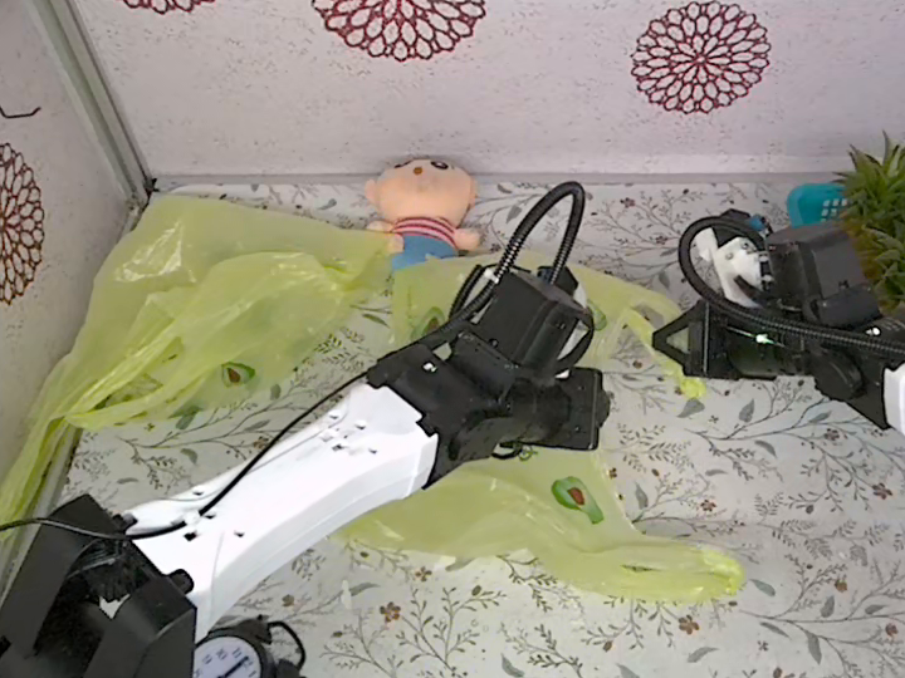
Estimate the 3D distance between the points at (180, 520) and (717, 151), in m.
0.938
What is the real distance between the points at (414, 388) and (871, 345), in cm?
31.3
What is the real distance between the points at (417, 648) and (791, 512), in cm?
39.0
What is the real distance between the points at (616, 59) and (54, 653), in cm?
88.9
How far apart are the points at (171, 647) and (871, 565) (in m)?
0.694
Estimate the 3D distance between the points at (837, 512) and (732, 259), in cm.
31.3
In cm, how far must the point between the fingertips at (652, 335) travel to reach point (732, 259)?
11.1
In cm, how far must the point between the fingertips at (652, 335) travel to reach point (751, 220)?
14.5
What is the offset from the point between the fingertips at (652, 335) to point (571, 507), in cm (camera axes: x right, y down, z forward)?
-7.8, 14.8, -5.3
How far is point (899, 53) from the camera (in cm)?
114.4
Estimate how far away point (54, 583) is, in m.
0.445
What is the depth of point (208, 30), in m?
1.103
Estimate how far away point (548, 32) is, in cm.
112.0
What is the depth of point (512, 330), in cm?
64.2
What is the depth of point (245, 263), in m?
1.014
